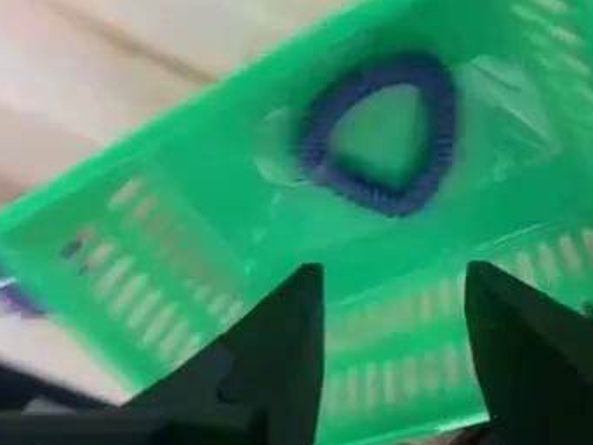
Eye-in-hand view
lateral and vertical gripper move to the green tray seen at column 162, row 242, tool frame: Left 3 inches, then down 1 inch
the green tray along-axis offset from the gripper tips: 3 inches
